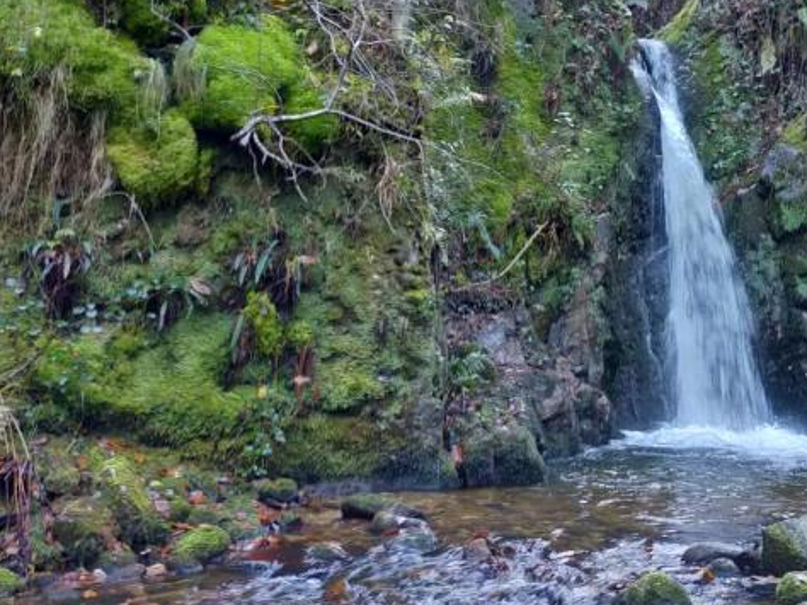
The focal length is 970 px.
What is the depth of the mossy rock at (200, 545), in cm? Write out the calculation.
Edge pixels: (170, 561), (227, 532)
Real size ≈ 32.4 cm
Size in the image = sqrt((227 - 170)^2 + (561 - 532)^2) = 64 px
Depth = focal length * real size / size in the image = 970 * 32.4 / 64 = 491.1 cm
